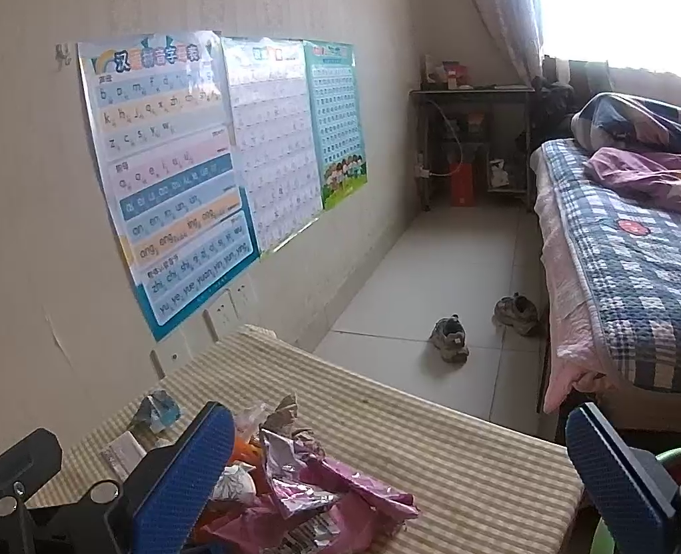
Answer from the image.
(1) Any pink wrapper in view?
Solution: yep
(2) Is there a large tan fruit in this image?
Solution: nope
